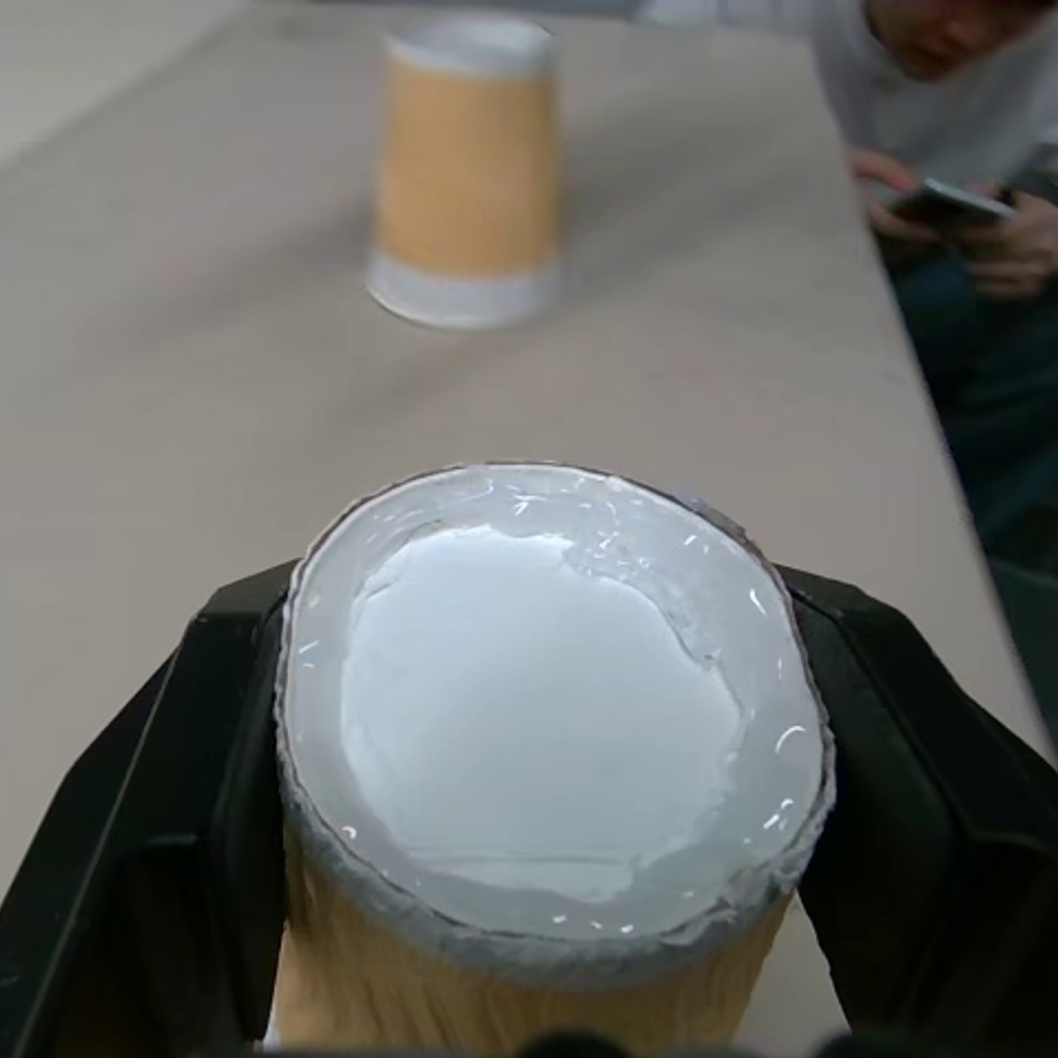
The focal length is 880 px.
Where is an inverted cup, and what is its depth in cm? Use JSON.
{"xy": [465, 171], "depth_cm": 27.1}
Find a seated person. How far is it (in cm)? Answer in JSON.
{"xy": [990, 133], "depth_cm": 90.5}
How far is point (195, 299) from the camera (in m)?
0.309
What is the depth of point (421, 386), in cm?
27.1
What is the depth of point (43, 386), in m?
0.266
